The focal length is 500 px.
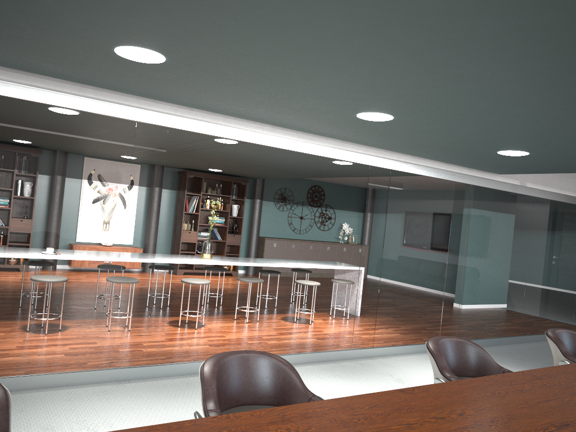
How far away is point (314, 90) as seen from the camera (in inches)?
111

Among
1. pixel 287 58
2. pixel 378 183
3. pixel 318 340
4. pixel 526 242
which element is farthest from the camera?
pixel 526 242

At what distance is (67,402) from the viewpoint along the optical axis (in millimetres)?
3144

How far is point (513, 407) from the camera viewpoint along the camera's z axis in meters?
1.78

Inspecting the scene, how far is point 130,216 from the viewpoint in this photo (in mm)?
3603

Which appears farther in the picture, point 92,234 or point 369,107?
point 92,234

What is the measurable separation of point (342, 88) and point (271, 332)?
3.50 meters

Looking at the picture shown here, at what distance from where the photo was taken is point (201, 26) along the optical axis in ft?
6.62

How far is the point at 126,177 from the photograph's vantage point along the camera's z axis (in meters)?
3.56

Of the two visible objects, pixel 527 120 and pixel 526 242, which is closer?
pixel 527 120

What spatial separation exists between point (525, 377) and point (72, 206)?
2.87 metres

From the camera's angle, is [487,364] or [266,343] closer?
[487,364]

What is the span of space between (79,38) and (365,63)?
133 centimetres

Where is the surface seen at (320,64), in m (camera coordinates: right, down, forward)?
(0.15, -0.71, 2.35)

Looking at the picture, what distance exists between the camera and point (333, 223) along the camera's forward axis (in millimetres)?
12050

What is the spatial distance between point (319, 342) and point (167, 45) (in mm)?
3826

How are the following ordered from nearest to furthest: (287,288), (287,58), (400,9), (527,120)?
(400,9) < (287,58) < (527,120) < (287,288)

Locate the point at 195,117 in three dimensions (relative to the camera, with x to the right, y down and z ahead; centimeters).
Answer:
(-69, -74, 373)

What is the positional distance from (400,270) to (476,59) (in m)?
3.29

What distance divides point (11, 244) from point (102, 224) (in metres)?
0.57

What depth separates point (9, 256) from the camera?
3190 millimetres

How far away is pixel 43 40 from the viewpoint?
94.8 inches

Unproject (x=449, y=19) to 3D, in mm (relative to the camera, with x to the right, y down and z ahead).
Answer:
(556, -675, 1714)
